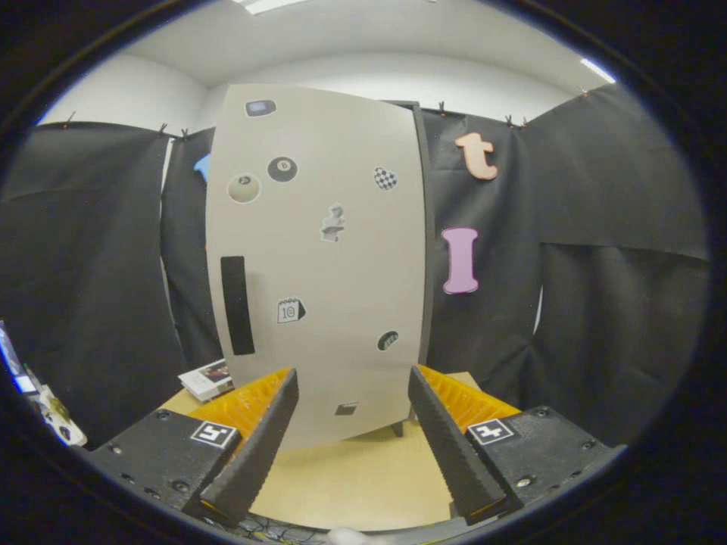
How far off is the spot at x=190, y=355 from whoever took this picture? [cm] 99 centimetres.
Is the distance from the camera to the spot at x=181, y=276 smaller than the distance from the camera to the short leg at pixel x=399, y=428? No.
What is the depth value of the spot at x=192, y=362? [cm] 100 centimetres.
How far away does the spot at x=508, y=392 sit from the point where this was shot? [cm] 105 centimetres.
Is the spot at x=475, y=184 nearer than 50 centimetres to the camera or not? No.
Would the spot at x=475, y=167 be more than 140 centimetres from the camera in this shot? No.
